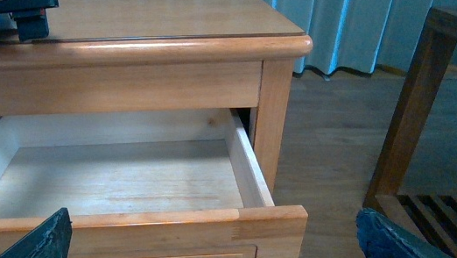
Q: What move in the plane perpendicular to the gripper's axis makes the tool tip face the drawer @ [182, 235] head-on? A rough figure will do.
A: 0.01 m to the left, 0.14 m down
